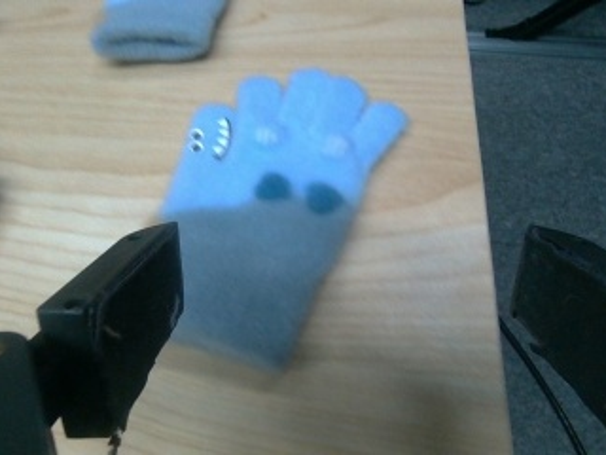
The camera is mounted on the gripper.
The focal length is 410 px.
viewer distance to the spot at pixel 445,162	169 millimeters
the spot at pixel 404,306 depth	140 millimeters
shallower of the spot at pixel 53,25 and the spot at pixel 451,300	The spot at pixel 451,300
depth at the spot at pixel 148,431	126 millimeters
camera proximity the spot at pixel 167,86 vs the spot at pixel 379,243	The spot at pixel 379,243
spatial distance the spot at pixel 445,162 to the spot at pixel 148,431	145 millimeters
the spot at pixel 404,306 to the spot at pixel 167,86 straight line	152 millimeters
